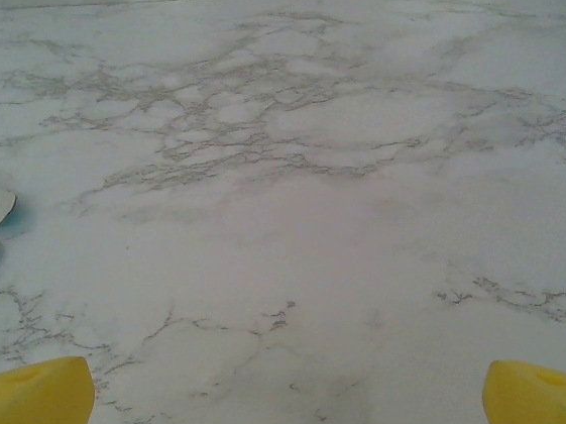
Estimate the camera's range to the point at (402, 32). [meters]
0.336 m

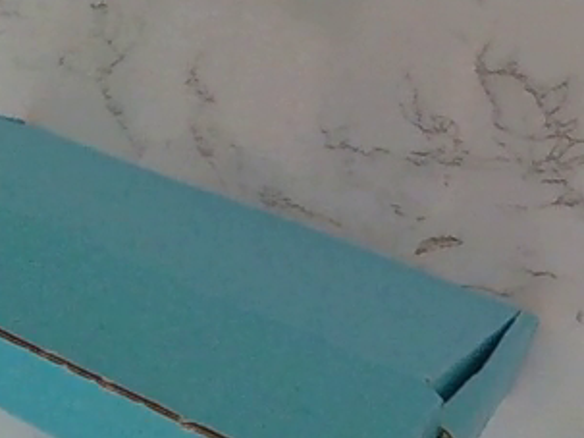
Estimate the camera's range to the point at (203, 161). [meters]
0.270 m

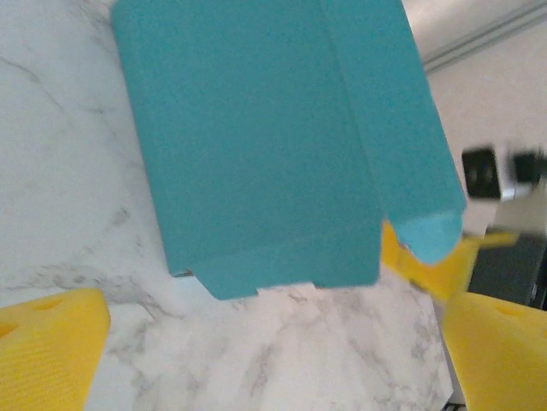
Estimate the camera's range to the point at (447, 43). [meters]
0.724 m

